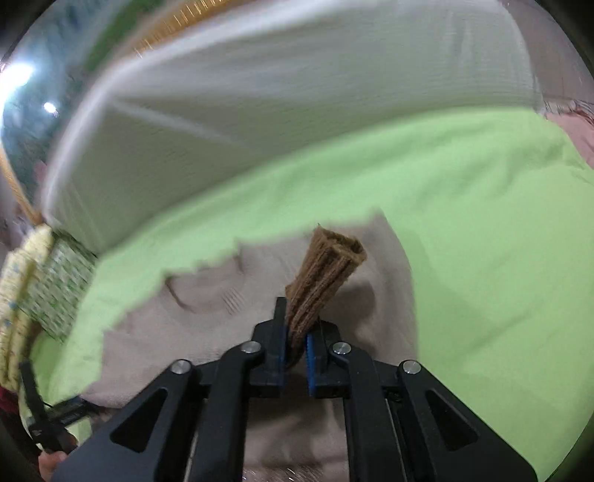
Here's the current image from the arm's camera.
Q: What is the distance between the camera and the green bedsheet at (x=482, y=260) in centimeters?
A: About 14 centimetres.
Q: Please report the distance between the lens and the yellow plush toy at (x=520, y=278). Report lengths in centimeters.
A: Can't see any yellow plush toy.
